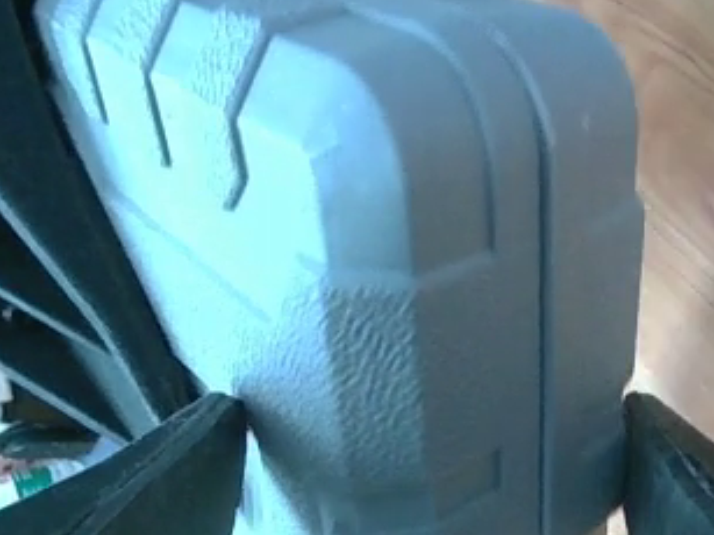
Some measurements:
how far is it the point at (594, 145) to the point at (150, 380)
In inches, please. 3.7
What's the camera depth reading for the point at (454, 466), in inches? 4.9
Compute the depth of the point at (236, 352) in camera coordinates. In inches, please. 5.6
Compute the depth of the point at (547, 512) in camera coordinates. In inches, please. 5.1
Could you estimate how far the point at (150, 380) is from the camera, in inches? 6.6
How much distance separates the camera from the point at (594, 145), in inches? 4.6
What distance is the point at (222, 54) from the camera at, in inches? 4.8
What is the true 3D distance from the point at (305, 70) to the point at (454, 466), in inches? 2.2
